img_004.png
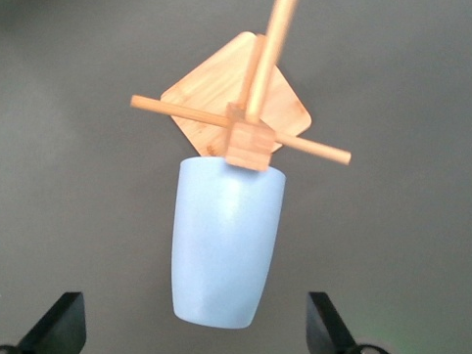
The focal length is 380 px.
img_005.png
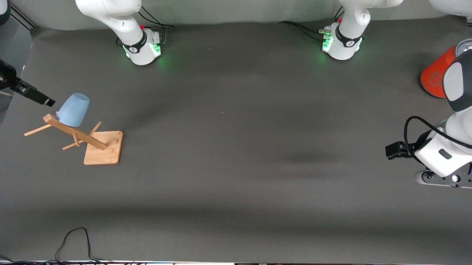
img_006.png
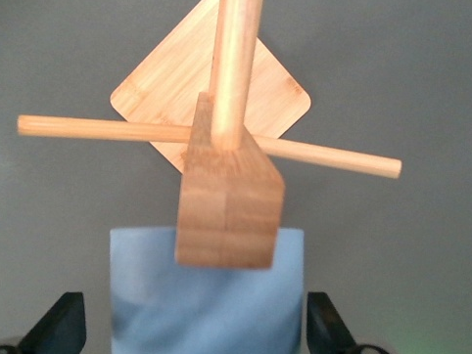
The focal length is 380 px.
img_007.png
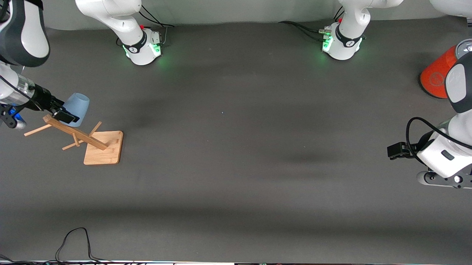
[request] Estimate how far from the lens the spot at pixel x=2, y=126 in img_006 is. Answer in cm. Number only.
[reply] 40.3
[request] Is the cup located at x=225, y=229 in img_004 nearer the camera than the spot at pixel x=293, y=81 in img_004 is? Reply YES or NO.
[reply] YES.
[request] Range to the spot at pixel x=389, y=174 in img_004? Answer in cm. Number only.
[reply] 57.4
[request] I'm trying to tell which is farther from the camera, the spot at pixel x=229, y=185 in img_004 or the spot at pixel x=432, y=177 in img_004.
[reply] spot at pixel x=432, y=177 in img_004
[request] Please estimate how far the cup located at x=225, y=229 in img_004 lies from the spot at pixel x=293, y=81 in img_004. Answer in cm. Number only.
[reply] 35.6
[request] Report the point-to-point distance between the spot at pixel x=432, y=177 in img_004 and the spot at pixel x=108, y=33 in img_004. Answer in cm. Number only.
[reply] 51.3
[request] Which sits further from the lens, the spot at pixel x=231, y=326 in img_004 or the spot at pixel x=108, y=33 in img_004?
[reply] spot at pixel x=108, y=33 in img_004
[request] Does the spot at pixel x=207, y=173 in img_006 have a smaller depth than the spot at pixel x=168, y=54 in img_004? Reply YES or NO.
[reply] YES.
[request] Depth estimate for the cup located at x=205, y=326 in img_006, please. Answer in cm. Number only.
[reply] 12.7
